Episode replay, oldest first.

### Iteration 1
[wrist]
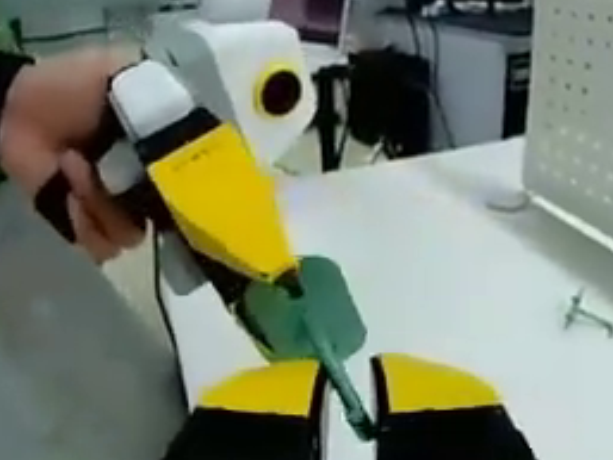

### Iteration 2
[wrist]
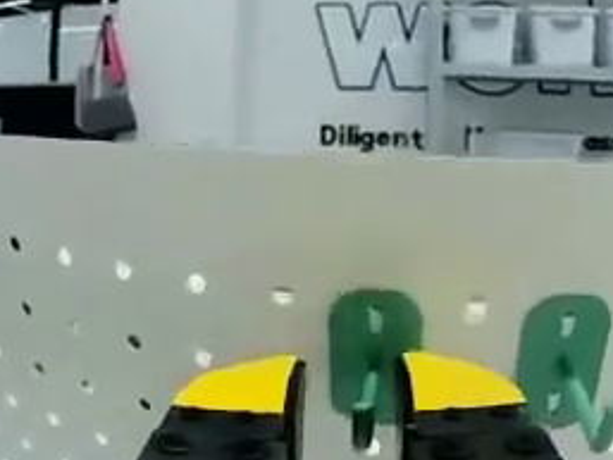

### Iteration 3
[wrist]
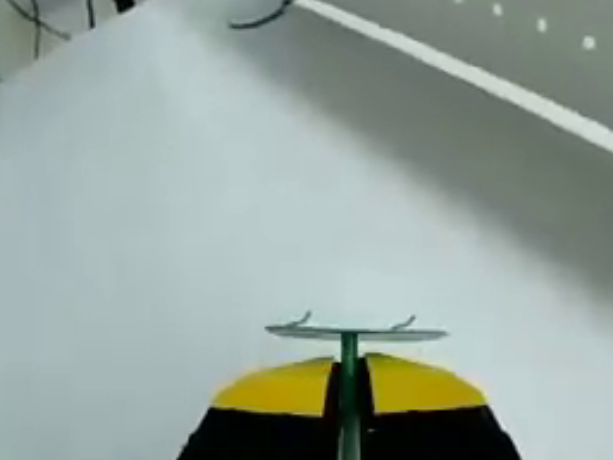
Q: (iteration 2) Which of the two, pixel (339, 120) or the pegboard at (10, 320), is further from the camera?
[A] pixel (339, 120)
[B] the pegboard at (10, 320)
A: [A] pixel (339, 120)
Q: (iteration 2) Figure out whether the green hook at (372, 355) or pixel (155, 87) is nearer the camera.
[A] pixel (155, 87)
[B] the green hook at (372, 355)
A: [B] the green hook at (372, 355)
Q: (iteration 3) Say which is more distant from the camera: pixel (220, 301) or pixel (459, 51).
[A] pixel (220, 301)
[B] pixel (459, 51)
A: [B] pixel (459, 51)
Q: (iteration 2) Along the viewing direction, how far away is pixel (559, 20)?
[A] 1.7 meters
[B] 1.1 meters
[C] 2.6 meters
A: [A] 1.7 meters
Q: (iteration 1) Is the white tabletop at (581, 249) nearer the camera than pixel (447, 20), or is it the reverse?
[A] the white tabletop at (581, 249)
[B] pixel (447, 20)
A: [A] the white tabletop at (581, 249)
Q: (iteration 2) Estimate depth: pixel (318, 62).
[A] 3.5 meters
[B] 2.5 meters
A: [B] 2.5 meters
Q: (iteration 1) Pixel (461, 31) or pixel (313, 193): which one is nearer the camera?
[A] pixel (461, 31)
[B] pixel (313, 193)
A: [B] pixel (313, 193)
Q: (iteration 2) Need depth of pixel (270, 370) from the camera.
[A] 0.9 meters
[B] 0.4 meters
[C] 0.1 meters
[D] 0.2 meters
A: [C] 0.1 meters
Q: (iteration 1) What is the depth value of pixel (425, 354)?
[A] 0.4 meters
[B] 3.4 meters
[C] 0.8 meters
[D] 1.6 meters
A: [A] 0.4 meters
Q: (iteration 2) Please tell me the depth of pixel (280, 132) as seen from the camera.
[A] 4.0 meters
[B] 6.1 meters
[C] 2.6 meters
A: [C] 2.6 meters
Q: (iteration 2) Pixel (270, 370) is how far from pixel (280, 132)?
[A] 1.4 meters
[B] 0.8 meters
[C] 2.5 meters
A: [C] 2.5 meters
